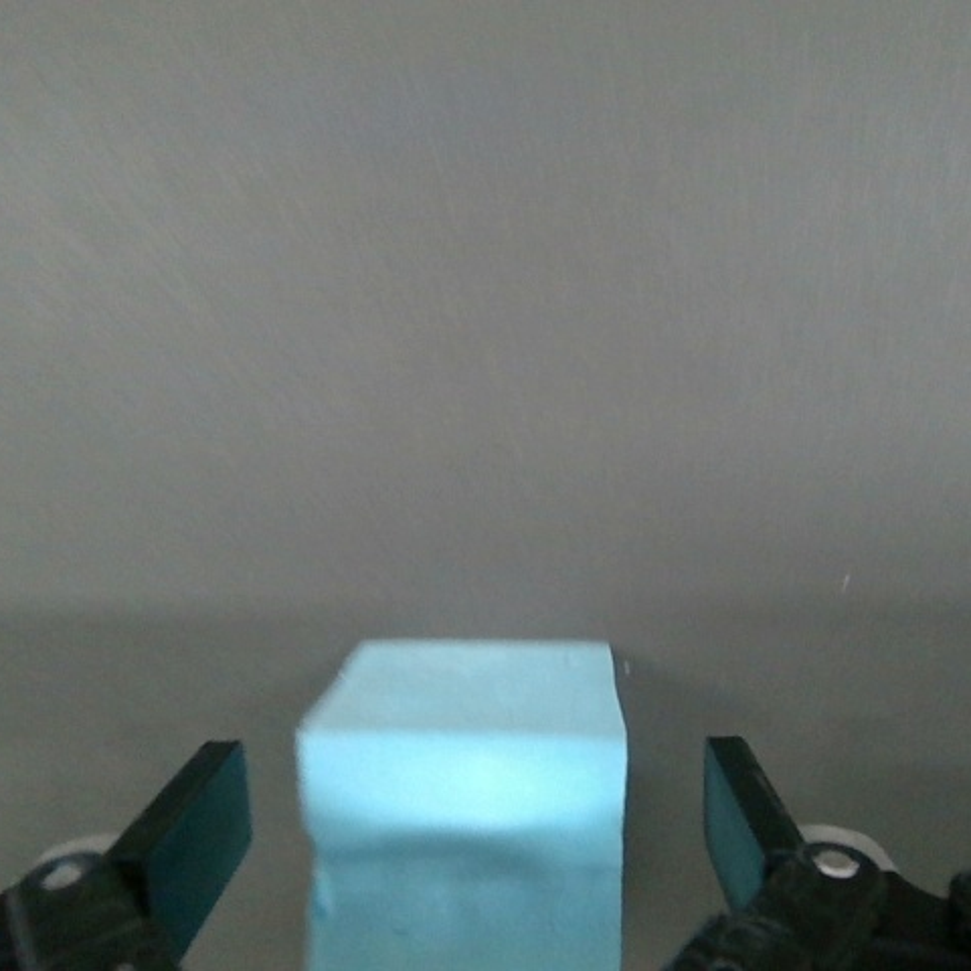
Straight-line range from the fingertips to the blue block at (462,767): 3.3 centimeters.
